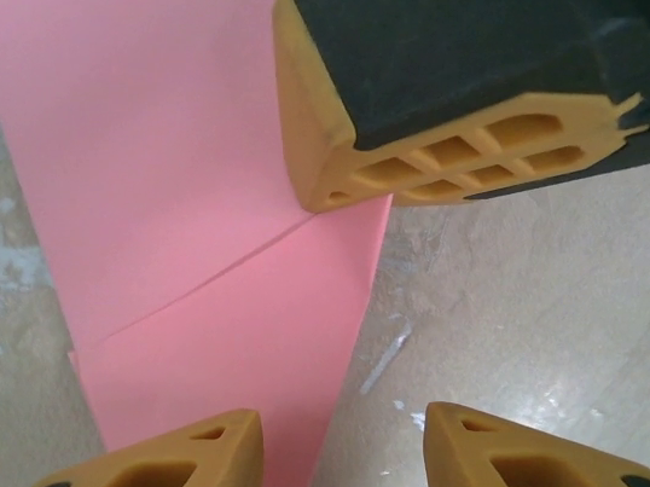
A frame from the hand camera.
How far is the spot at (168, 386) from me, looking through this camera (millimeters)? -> around 124 millimeters
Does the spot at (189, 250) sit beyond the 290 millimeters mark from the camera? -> no
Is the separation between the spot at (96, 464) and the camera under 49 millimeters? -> no
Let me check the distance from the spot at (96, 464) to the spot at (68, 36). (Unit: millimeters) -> around 131 millimeters
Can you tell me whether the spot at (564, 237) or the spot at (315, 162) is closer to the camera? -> the spot at (315, 162)
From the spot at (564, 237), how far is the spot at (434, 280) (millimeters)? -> around 50 millimeters
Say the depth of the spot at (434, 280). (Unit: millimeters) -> around 146 millimeters
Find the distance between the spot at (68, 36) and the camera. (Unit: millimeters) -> around 146 millimeters
